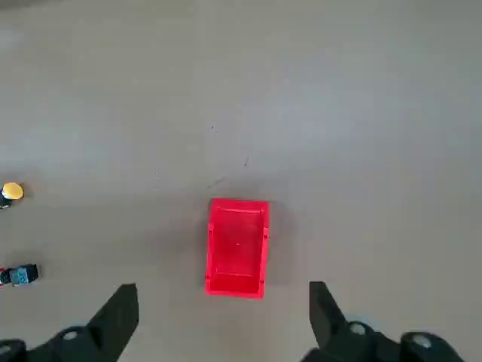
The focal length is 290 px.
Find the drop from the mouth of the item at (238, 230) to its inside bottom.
7 centimeters
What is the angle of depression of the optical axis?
82°
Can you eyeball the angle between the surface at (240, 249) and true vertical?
89°
